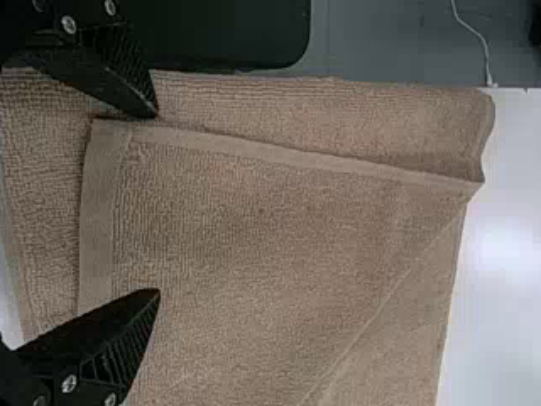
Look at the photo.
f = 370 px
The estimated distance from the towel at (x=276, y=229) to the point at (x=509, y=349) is 16.2 inches.
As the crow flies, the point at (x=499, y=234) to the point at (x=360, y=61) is 37.6 inches.
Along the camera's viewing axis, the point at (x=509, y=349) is 17.7 inches out.
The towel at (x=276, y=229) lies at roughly 9.4 inches from the camera.
